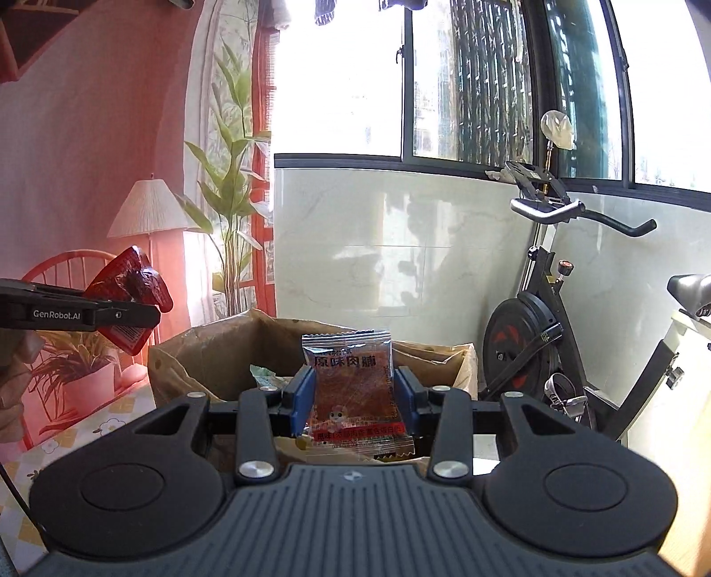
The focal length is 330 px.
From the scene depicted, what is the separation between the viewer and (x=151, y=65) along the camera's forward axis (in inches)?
19.93

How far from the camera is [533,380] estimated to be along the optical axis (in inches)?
39.93

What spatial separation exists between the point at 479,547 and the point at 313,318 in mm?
1349

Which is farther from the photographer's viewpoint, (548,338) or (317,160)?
(317,160)

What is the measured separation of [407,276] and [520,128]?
1.02m

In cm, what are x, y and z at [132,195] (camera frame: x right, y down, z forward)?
(-46.4, -20.5, 56.7)

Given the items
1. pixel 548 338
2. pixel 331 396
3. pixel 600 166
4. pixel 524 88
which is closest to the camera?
pixel 331 396

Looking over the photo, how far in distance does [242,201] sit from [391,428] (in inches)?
36.73

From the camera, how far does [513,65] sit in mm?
1315

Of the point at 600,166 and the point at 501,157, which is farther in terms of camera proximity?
the point at 501,157

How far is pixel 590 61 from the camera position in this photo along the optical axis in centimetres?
100.3

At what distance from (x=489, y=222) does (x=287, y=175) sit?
870 mm

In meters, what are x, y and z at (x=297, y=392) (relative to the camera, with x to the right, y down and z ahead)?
(-0.018, 0.032, 0.102)

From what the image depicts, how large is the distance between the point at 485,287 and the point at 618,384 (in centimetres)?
74.7

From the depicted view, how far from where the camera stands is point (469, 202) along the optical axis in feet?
4.32

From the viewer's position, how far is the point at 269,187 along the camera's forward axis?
1.02 m

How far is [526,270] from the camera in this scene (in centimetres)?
138.5

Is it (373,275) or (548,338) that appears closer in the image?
(548,338)

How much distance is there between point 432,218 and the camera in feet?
4.33

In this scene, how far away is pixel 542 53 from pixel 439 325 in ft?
5.21

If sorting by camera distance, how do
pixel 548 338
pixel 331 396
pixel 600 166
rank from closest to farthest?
pixel 331 396, pixel 548 338, pixel 600 166

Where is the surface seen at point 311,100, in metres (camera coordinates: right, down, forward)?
(-0.178, -0.830, 1.258)

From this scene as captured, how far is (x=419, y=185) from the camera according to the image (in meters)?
1.28
